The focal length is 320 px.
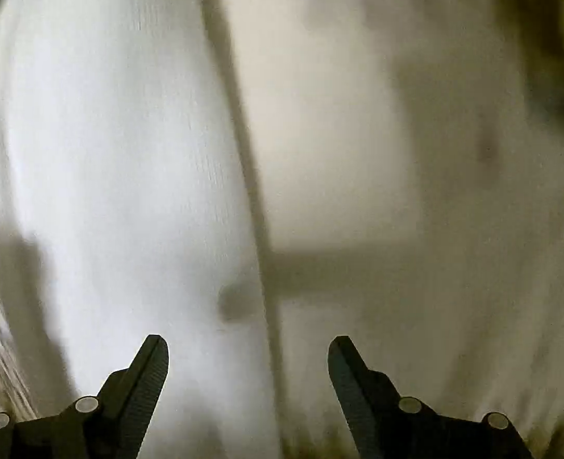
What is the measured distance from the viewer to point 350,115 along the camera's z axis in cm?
16.3

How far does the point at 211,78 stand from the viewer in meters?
0.18

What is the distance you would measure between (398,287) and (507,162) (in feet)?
0.32

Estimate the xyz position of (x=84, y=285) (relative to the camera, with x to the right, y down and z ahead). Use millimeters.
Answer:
(-166, 45, 232)

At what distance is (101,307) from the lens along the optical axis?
230mm

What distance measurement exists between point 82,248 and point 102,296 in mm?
44

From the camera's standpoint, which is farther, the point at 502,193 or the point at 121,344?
the point at 121,344

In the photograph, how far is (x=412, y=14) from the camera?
0.476 feet

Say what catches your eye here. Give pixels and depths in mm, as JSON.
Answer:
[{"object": "white garment", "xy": [125, 165], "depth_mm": 203}]

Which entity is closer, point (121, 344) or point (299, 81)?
point (299, 81)

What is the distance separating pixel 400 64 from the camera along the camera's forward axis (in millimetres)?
152

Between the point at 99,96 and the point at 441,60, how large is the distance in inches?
9.22

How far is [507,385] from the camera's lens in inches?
6.00

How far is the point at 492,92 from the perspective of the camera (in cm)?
14.2

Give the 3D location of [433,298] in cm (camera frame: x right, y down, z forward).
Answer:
(8.5, 3.6, 16.2)

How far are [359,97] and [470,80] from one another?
68mm

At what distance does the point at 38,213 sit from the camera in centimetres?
23.7

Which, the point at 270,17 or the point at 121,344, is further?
the point at 121,344
